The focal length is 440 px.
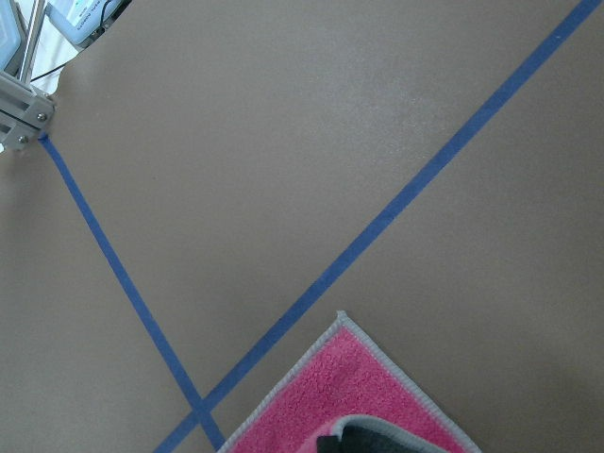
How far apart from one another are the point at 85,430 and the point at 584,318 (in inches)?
13.96

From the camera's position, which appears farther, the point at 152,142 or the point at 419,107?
the point at 152,142

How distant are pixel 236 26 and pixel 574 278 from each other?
339 millimetres

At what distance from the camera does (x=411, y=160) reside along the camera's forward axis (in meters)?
0.287

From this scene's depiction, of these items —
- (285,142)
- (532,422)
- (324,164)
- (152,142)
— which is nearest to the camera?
(532,422)

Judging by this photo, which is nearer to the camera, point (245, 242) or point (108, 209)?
point (245, 242)

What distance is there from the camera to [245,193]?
0.339 meters

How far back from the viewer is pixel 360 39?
33.4cm

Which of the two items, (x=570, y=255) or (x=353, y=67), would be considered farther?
(x=353, y=67)

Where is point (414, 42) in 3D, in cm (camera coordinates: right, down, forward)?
(8.1, -13.0, 31.2)

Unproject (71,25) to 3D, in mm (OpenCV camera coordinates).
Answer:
(-353, -305, 664)

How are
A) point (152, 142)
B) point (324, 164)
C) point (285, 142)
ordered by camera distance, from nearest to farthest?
point (324, 164) < point (285, 142) < point (152, 142)

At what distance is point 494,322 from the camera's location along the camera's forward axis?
238mm

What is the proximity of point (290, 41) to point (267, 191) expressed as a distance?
0.438 feet

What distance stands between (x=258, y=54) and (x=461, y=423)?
317 mm

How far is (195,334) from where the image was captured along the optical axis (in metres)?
0.321

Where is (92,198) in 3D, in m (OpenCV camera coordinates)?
(-0.201, -0.025, 0.419)

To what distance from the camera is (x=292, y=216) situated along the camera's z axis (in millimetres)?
315

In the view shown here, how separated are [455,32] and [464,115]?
0.066 m

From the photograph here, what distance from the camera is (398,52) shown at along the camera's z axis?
0.315 meters

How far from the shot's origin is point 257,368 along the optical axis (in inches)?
11.45

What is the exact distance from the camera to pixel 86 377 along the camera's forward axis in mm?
356

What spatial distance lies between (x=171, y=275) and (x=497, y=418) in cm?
24.8
